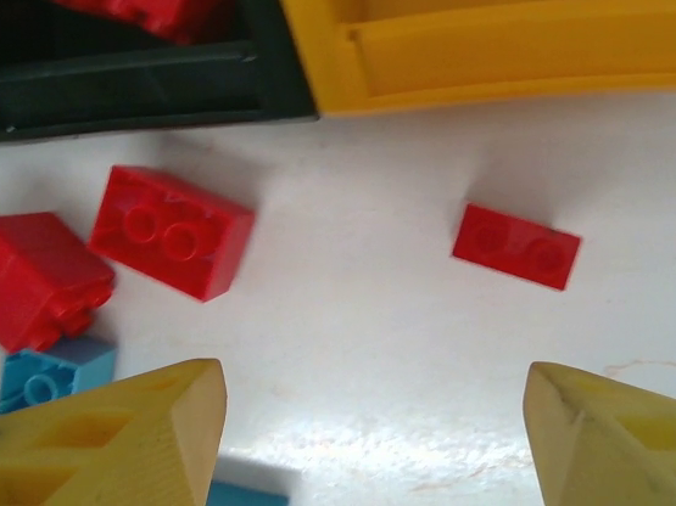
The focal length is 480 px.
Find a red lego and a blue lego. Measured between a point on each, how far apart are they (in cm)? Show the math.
Red lego: pixel (517, 246), depth: about 12.7 cm
Blue lego: pixel (49, 374), depth: about 17.7 cm
Offset across the image: about 16.6 cm
Depth offset = 17.7 - 12.7 = 5.0 cm
Total distance = sqrt(offset across the image^2 + depth offset^2) = sqrt(16.6^2 + 5.0^2) = 17.3 cm
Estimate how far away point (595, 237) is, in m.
0.160
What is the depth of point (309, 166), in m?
0.175
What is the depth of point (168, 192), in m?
0.159
